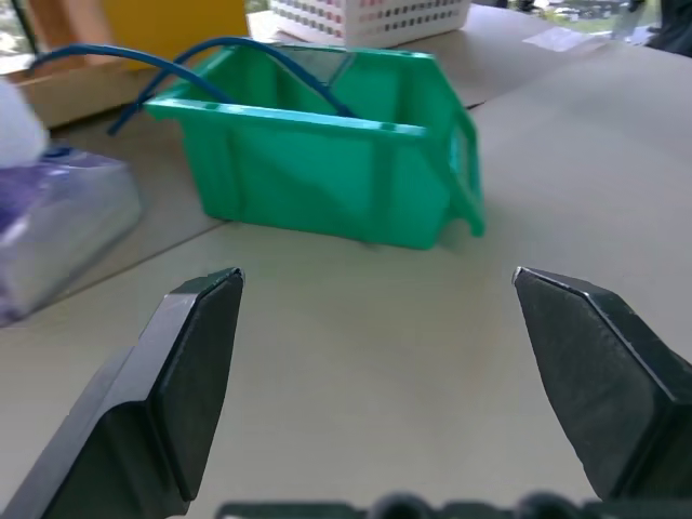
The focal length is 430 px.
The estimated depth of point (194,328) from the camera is 7cm.
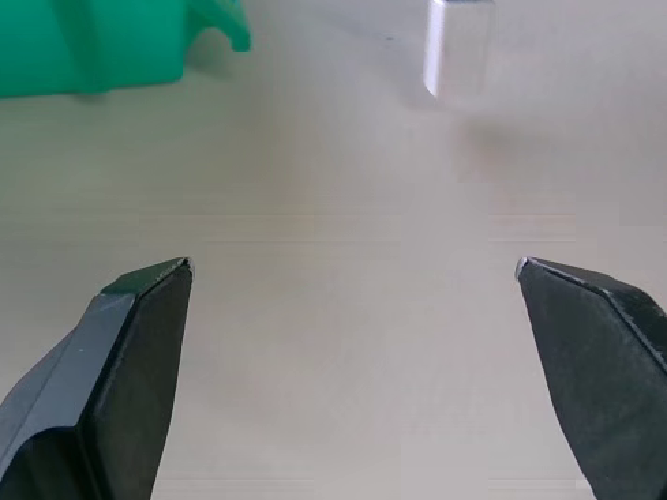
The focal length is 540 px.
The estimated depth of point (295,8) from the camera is 23cm.
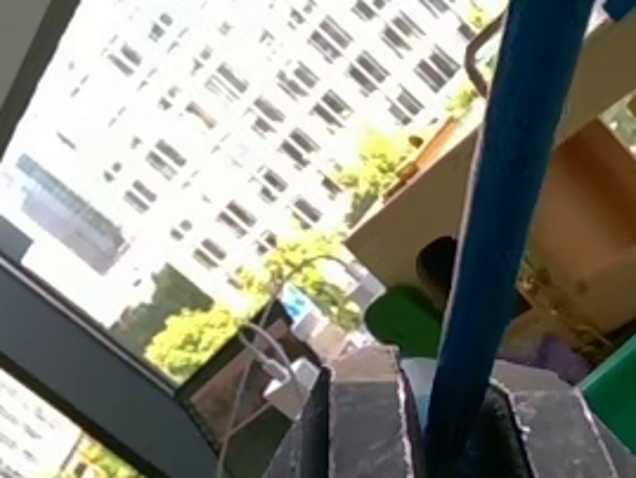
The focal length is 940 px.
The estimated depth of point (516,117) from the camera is 7cm.
